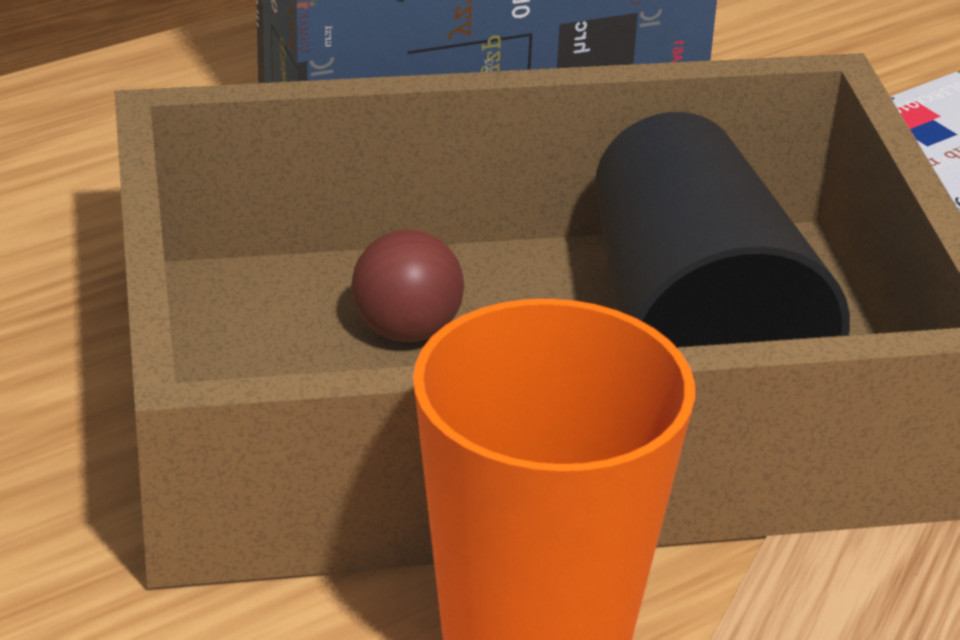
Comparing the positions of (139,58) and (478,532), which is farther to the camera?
(139,58)

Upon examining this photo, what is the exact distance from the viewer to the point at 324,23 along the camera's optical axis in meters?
0.908

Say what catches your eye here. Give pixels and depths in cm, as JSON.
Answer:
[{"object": "ball", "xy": [407, 285], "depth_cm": 83.5}]

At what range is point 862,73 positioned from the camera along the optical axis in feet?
2.948

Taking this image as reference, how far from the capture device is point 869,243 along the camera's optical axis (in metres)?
0.880

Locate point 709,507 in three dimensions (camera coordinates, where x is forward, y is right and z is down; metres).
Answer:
(0.772, 0.079, 0.064)

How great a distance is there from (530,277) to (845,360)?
0.190 m

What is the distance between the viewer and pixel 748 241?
0.780 metres

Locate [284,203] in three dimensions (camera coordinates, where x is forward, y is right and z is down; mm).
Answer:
(894, -78, -46)

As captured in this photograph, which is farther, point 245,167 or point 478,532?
point 245,167

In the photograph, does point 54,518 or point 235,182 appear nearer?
point 54,518

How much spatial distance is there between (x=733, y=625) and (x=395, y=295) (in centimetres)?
18.2

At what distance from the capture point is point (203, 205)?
2.913ft

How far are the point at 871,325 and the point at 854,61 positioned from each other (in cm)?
10.9

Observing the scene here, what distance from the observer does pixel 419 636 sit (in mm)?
740

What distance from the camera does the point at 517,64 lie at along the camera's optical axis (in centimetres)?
95.3

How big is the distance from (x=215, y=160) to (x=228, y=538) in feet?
0.622

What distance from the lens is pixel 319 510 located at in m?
0.744
